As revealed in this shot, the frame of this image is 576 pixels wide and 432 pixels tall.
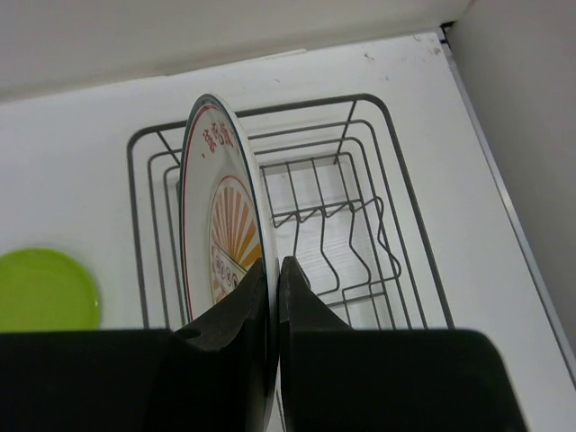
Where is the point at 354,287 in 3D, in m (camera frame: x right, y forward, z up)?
(0.073, 0.406, -0.079)

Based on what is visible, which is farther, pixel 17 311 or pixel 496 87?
pixel 496 87

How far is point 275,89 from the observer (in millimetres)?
469

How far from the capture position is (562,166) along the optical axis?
1.329 feet

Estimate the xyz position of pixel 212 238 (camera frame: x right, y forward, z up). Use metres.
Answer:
(-0.047, 0.219, -0.012)

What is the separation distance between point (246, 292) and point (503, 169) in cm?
48.8

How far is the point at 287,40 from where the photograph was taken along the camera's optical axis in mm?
471

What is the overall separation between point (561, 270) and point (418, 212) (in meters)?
0.245

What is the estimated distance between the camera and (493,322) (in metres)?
0.408

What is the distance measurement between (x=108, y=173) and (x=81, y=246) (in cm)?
9.2

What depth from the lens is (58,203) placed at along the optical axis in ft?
1.370

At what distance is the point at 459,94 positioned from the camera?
18.94 inches

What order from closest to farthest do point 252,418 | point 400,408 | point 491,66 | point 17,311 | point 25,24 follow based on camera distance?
point 400,408, point 252,418, point 25,24, point 17,311, point 491,66

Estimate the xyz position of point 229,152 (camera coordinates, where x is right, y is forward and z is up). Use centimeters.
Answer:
(-3.2, 18.6, 3.4)

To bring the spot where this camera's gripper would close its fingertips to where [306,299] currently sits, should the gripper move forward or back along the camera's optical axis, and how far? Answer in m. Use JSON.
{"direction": "back", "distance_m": 0.053}

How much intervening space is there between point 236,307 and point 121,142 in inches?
16.42

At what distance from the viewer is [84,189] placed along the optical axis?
1.389 feet

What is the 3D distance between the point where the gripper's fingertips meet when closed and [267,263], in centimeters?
3.0

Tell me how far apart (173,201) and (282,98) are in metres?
0.192

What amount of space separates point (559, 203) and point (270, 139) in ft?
1.167

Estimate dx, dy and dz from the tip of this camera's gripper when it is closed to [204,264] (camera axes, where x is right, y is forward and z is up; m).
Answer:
(-0.051, 0.085, -0.011)

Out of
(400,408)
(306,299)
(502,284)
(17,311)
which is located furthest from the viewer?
(502,284)

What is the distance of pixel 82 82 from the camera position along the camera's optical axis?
1.474 ft

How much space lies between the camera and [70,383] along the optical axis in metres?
0.031

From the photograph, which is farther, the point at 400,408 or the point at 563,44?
the point at 563,44

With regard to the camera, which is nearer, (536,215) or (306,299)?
(306,299)

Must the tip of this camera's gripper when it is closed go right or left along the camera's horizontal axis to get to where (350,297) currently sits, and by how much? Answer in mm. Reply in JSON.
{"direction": "right", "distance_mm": 74}
